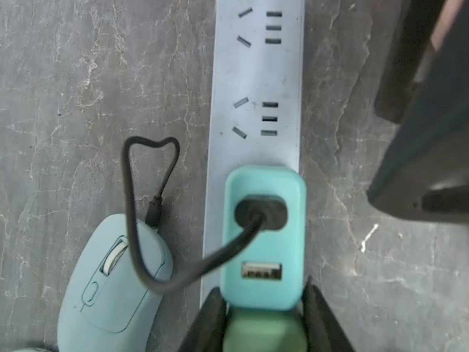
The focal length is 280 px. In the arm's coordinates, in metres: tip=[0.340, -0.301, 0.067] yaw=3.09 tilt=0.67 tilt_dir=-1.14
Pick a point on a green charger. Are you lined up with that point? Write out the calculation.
Green charger: at (263, 336)
Where the gripper would land if lowered vertically: (264, 297)
Gap right in the picture ≈ 0.009 m
Gap up in the picture ≈ 0.001 m
Picture right, in the arm's axes = (cos(yaw), sin(yaw)) = (cos(3.09), sin(3.09)) = (-0.999, 0.052)
Picture up, in the arm's axes = (-sin(yaw), cos(yaw)) = (-0.052, -0.999)
Move = gap right * picture right + gap up * picture up = 0.009 * (-0.999, 0.052) + 0.001 * (-0.052, -0.999) = (-0.009, -0.001) m
Target = tip + move = (0.340, -0.301) + (-0.009, -0.001) = (0.331, -0.302) m
Length of the move = sqrt((-0.009)^2 + (-0.001)^2) = 0.009 m
Lined up (within 0.02 m)? 0.009 < 0.02, so yes
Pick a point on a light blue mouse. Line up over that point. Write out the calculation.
Light blue mouse: at (111, 302)
Where the gripper would land if lowered vertically: (264, 297)
Gap right in the picture ≈ -0.105 m
Gap up in the picture ≈ -0.027 m
Picture right, in the arm's axes = (cos(yaw), sin(yaw)) = (cos(3.09), sin(3.09)) = (-0.999, 0.052)
Picture up, in the arm's axes = (-sin(yaw), cos(yaw)) = (-0.052, -0.999)
Move = gap right * picture right + gap up * picture up = -0.105 * (-0.999, 0.052) + (-0.027) * (-0.052, -0.999) = (0.106, 0.022) m
Target = tip + move = (0.340, -0.301) + (0.106, 0.022) = (0.446, -0.279) m
Length of the move = sqrt(0.106^2 + 0.022^2) = 0.108 m
Lined up to begin with (within 0.02 m)? 0.108 >= 0.02, so no
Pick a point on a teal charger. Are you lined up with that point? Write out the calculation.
Teal charger: at (262, 234)
Where the gripper would land if lowered vertically: (264, 297)
Gap right in the picture ≈ 0.008 m
Gap up in the picture ≈ 0.024 m
Picture right, in the arm's axes = (cos(yaw), sin(yaw)) = (cos(3.09), sin(3.09)) = (-0.999, 0.052)
Picture up, in the arm's axes = (-sin(yaw), cos(yaw)) = (-0.052, -0.999)
Move = gap right * picture right + gap up * picture up = 0.008 * (-0.999, 0.052) + 0.024 * (-0.052, -0.999) = (-0.009, -0.024) m
Target = tip + move = (0.340, -0.301) + (-0.009, -0.024) = (0.331, -0.325) m
Length of the move = sqrt((-0.009)^2 + (-0.024)^2) = 0.026 m
Lined up (within 0.02 m)? 0.026 >= 0.02, so no
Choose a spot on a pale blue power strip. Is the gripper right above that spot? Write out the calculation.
Pale blue power strip: at (258, 64)
Where the gripper would land if lowered vertically: (264, 297)
Gap right in the picture ≈ -0.009 m
Gap up in the picture ≈ 0.087 m
Picture right, in the arm's axes = (cos(yaw), sin(yaw)) = (cos(3.09), sin(3.09)) = (-0.999, 0.052)
Picture up, in the arm's axes = (-sin(yaw), cos(yaw)) = (-0.052, -0.999)
Move = gap right * picture right + gap up * picture up = -0.009 * (-0.999, 0.052) + 0.087 * (-0.052, -0.999) = (0.004, -0.087) m
Target = tip + move = (0.340, -0.301) + (0.004, -0.087) = (0.344, -0.388) m
Length of the move = sqrt(0.004^2 + (-0.087)^2) = 0.087 m
Lined up (within 0.02 m)? 0.087 >= 0.02, so no
